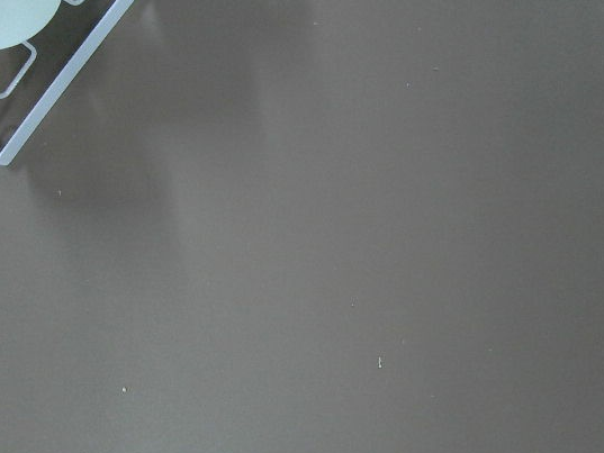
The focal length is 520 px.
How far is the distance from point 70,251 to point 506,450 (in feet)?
1.132

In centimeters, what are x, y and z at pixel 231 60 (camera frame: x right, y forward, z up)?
(-5.1, 38.8, 12.1)

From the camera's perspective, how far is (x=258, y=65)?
1.262 ft

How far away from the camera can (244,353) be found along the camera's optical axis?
37.6cm

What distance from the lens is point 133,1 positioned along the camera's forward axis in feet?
1.314

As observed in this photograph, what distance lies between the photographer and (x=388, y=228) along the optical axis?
0.367 metres

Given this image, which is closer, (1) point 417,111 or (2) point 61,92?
(1) point 417,111

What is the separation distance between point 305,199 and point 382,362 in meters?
0.128

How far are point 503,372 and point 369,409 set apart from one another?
0.096 m

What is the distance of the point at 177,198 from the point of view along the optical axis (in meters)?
0.388

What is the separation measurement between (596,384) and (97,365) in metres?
0.355

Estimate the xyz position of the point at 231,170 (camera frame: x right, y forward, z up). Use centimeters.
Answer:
(-5.1, 38.4, 4.1)

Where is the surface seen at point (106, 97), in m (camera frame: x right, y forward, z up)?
(-0.145, 0.399, 0.096)

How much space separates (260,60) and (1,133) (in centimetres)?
20.5

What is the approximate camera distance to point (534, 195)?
0.355m

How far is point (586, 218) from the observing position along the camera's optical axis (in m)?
0.349

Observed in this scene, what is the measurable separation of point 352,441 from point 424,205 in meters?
0.174

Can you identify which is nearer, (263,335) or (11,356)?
(263,335)

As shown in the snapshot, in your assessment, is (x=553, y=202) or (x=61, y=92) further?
(x=61, y=92)

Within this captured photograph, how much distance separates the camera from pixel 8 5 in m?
0.297

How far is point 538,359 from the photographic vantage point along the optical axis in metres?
0.349
